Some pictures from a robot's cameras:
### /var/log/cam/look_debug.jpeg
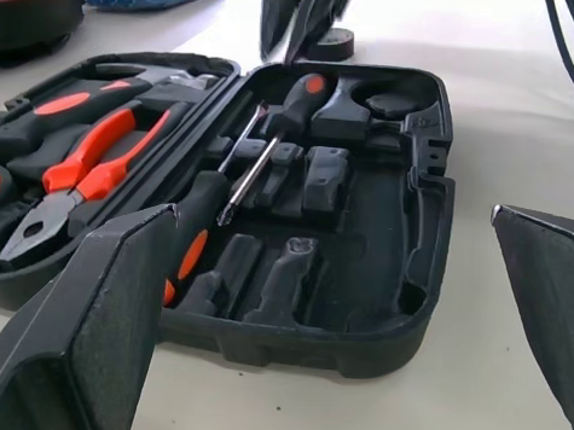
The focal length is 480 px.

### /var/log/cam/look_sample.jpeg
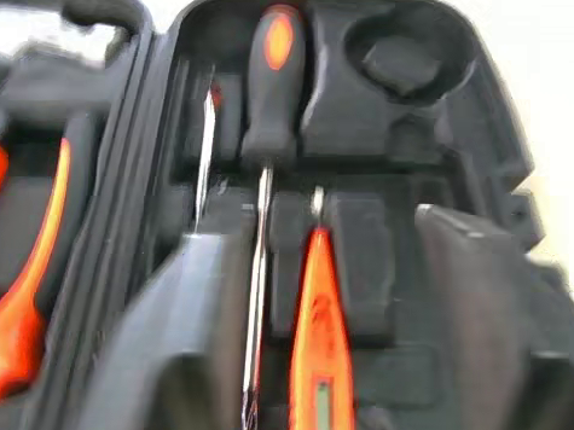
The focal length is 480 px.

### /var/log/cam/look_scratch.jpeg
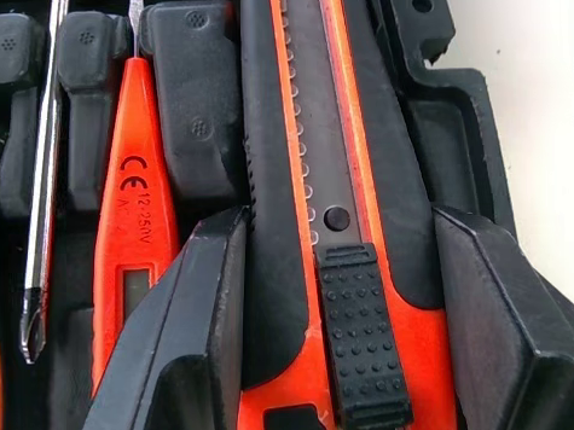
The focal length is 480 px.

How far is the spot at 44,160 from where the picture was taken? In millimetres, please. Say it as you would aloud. one hundred three millimetres
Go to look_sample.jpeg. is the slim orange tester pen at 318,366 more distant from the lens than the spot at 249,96 no
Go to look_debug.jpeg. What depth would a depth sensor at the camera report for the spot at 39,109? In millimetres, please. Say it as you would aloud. two hundred ninety-nine millimetres
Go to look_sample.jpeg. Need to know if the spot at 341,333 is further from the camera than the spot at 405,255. no
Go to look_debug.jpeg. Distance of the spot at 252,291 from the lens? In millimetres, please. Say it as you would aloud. one hundred ninety-four millimetres
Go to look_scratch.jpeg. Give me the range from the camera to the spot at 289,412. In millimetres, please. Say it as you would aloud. eighty-five millimetres
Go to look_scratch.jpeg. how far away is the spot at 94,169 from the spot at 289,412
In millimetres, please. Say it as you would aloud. sixty-four millimetres
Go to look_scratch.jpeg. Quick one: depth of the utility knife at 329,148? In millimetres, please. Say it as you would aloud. one hundred seven millimetres
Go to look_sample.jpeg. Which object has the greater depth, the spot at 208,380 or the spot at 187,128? the spot at 187,128
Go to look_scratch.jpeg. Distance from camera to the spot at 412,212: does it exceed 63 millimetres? yes
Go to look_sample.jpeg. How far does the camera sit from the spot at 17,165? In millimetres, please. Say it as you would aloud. one hundred eighty-four millimetres
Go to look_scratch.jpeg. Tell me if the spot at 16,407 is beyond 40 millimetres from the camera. yes
